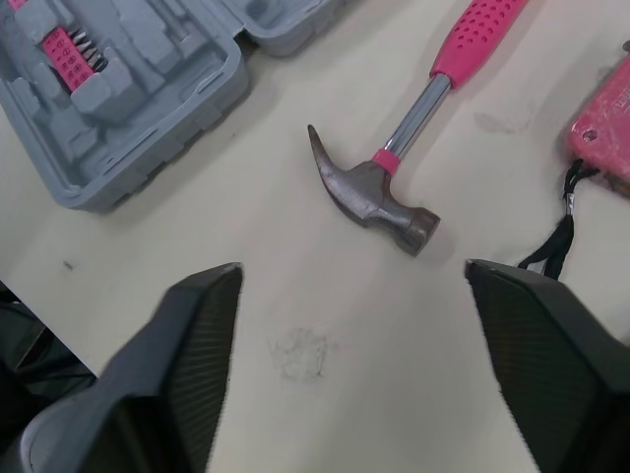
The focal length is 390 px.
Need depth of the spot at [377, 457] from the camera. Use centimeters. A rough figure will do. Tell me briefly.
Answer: Depth: 15cm.
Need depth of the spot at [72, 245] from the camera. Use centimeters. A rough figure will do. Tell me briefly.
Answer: Depth: 21cm.
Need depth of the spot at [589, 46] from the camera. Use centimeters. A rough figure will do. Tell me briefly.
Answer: Depth: 17cm.
